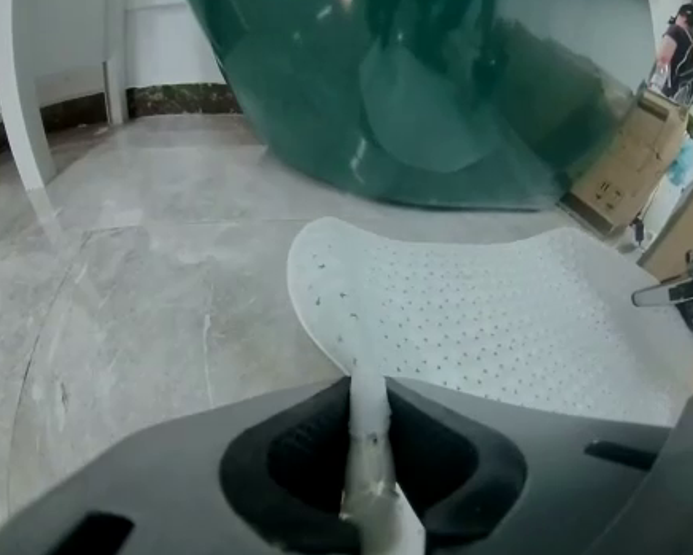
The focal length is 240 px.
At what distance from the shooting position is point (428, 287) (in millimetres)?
224

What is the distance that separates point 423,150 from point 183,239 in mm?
309

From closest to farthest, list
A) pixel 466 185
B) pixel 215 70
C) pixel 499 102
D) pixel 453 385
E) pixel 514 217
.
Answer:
pixel 453 385
pixel 499 102
pixel 466 185
pixel 514 217
pixel 215 70

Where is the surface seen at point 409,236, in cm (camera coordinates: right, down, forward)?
(8.6, -5.6, 31.6)

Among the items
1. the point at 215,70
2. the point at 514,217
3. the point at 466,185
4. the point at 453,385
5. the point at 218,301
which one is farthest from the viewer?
the point at 215,70

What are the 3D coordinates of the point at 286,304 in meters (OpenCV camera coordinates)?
(-0.051, 0.023, 0.204)

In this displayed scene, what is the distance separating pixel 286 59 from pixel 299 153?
13.2 centimetres

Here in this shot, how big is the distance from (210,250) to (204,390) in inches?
5.61

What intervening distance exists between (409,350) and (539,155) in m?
0.441

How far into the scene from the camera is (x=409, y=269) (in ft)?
0.772

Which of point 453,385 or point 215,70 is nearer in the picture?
point 453,385

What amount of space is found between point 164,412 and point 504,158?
509 mm

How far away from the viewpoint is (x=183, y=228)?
246 mm

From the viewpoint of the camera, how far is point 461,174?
0.326 metres

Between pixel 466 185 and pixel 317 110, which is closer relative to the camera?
pixel 317 110

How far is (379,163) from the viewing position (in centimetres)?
29.8

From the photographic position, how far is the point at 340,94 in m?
0.221

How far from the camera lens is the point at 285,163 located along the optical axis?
0.407 metres

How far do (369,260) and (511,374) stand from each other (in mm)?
166

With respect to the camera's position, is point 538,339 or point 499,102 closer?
point 538,339

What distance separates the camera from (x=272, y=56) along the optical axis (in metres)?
0.197

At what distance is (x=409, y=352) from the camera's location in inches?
7.00

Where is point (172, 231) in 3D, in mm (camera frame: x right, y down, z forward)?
(-198, -49, 239)
